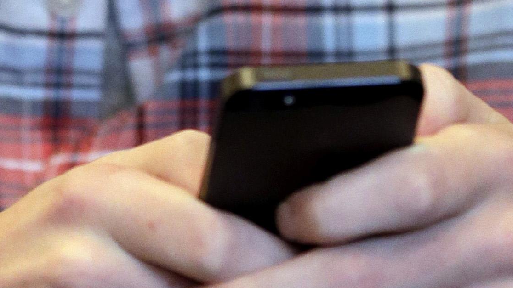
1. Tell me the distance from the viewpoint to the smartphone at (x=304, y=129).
26 cm
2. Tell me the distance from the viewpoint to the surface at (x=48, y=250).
31 cm
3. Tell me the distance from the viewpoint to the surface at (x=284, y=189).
29 cm
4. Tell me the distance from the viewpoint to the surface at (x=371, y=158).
28 cm
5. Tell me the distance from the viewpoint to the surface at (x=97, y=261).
30 cm
